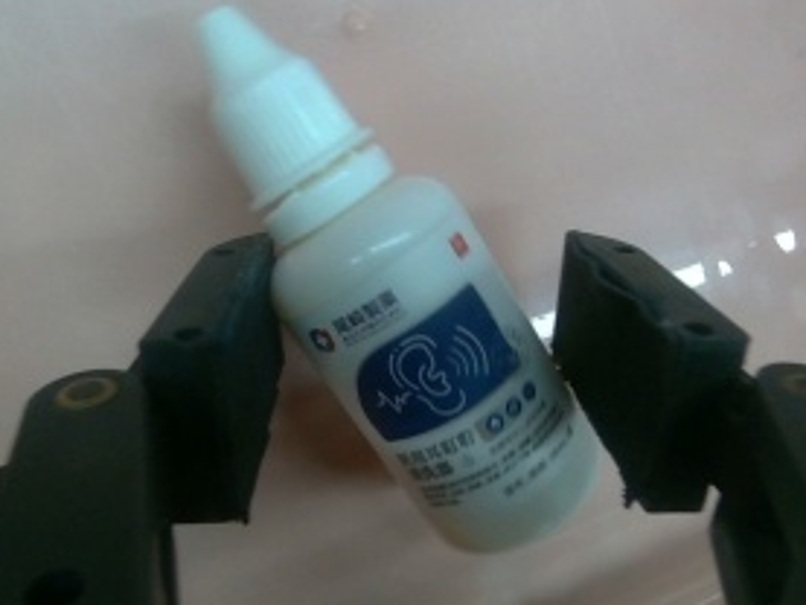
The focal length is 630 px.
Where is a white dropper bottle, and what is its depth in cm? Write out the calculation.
Location: (405, 321)
Edges: (200, 23), (557, 523)
Apparent span = √((557 - 200)² + (523 - 23)²) = 614 px
Real span ≈ 8.6 cm
Depth = focal length · real span / apparent span = 630 · 8.6 / 614 = 8.8 cm
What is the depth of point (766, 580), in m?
0.067
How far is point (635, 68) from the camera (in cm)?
11.2
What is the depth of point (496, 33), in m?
0.108
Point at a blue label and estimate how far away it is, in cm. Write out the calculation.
Location: (440, 367)
Edges: (368, 417), (497, 327)
Apparent span = √((497 - 368)² + (417 - 327)²) = 157 px
Real span ≈ 2.2 cm
Depth = focal length · real span / apparent span = 630 · 2.2 / 157 = 8.8 cm
